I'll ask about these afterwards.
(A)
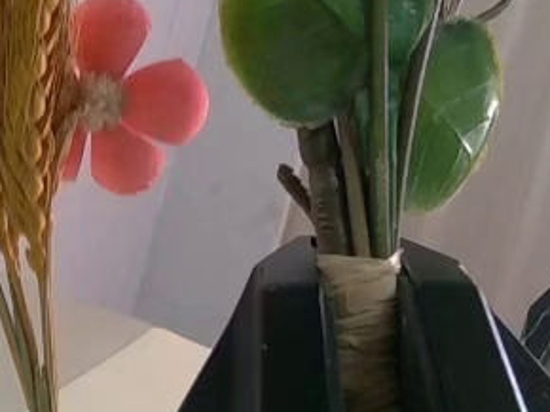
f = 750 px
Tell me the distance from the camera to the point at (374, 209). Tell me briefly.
79 millimeters, roughly.

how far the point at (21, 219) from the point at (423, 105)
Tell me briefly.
Close to 114 millimeters.

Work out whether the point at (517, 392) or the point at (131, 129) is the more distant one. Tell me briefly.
Probably the point at (131, 129).

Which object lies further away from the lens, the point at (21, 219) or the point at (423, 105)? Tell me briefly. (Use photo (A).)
The point at (21, 219), by depth.

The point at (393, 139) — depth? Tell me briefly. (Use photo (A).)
78 millimeters or so.

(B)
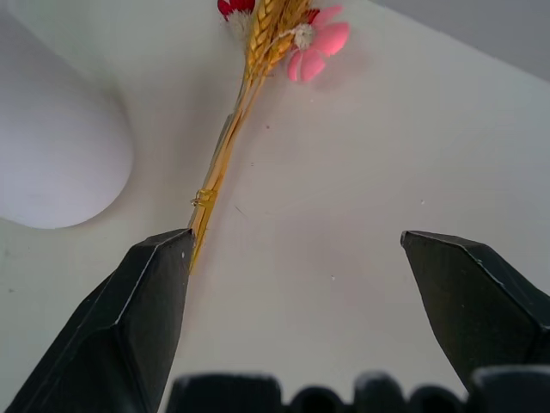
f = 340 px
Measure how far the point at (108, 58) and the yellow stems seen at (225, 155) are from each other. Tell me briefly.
roughly 103 millimeters

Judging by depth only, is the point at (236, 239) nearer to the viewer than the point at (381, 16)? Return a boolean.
True

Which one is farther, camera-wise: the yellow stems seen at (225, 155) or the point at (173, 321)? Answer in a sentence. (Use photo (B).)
It's the yellow stems seen at (225, 155).

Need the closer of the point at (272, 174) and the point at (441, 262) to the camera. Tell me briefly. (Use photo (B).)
The point at (441, 262).

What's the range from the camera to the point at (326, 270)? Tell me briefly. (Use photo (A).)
Approximately 80 millimeters.

